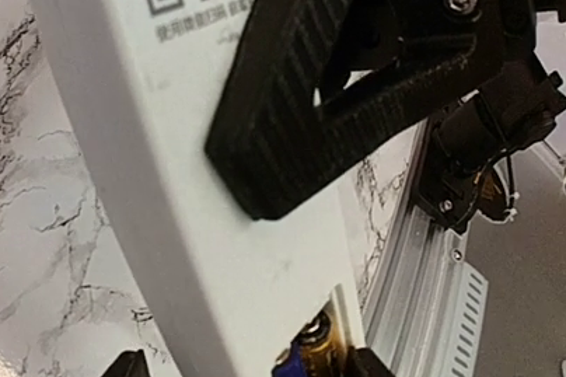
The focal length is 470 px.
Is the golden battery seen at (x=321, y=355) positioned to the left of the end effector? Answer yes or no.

no

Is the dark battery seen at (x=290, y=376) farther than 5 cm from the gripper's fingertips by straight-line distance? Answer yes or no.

no

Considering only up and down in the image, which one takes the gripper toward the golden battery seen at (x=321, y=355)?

up

